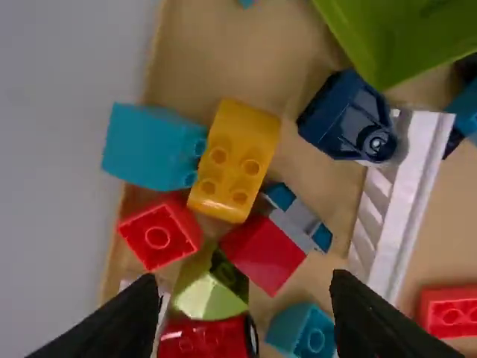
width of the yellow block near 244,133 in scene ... 3.1 centimeters
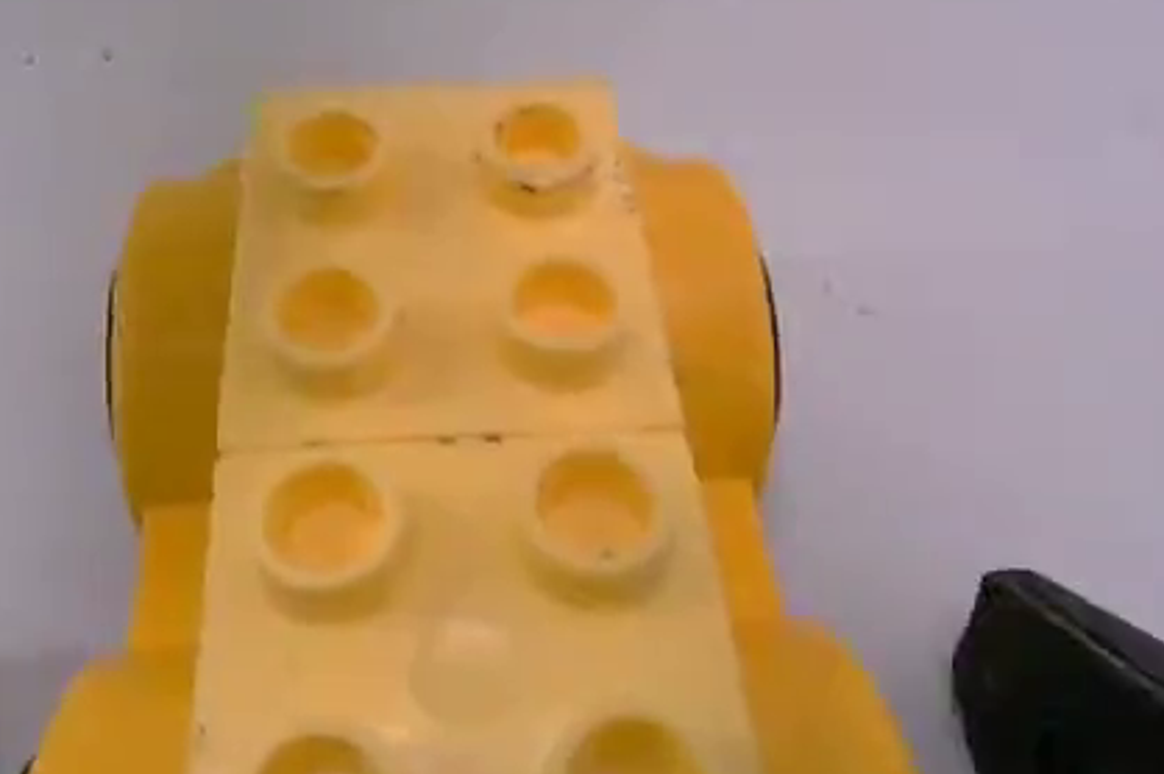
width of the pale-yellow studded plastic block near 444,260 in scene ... 3.1 centimeters
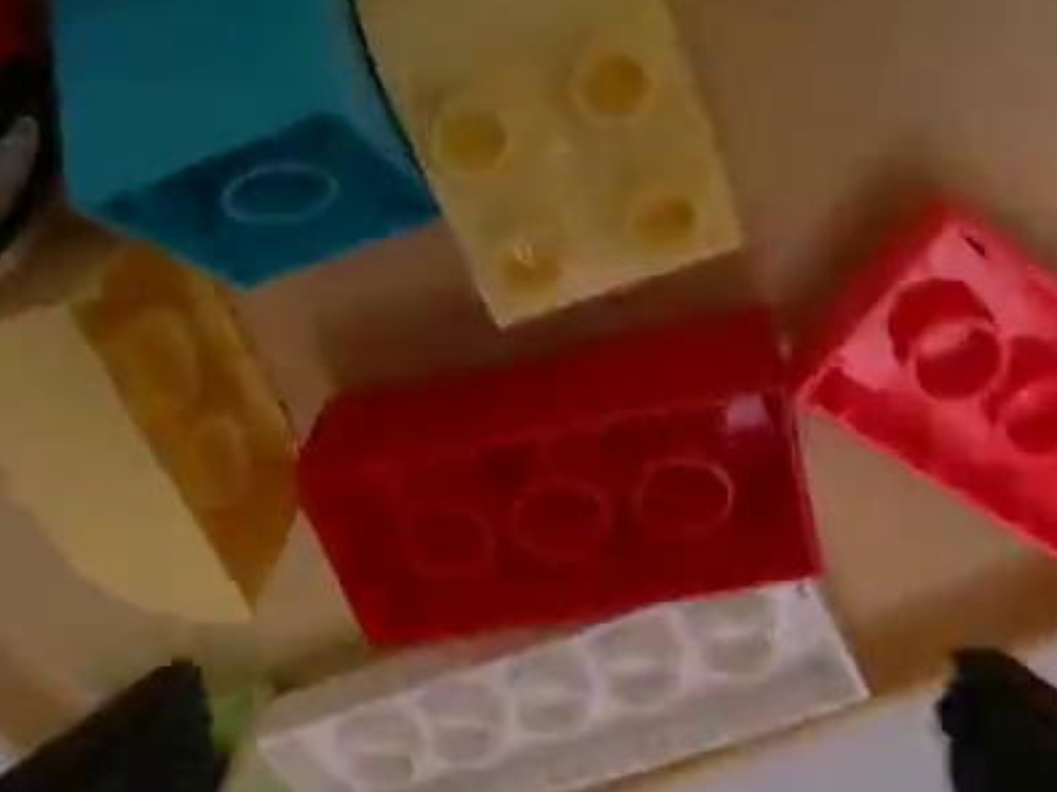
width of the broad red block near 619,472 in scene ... 3.6 centimeters
